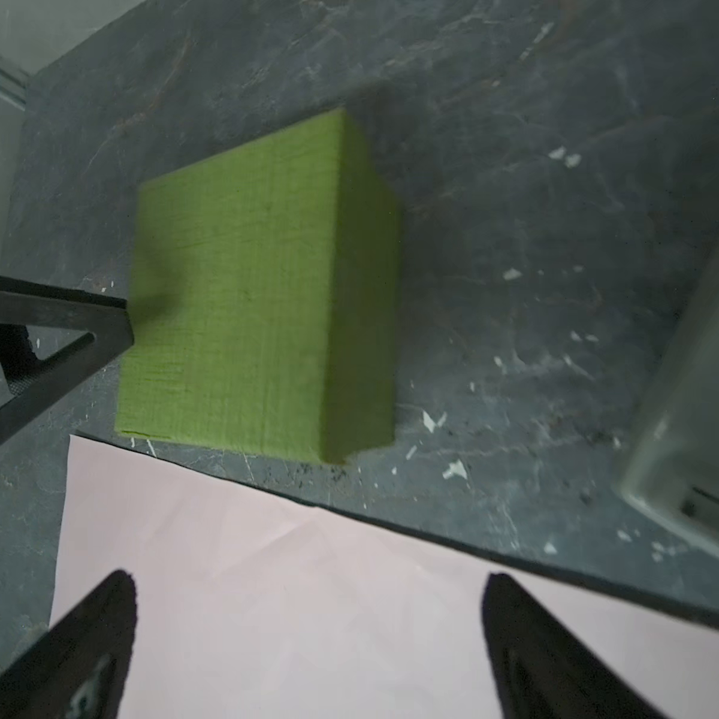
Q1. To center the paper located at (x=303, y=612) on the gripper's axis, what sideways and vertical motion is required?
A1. left 4mm and down 134mm

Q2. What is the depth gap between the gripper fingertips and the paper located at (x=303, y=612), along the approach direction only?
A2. about 82mm

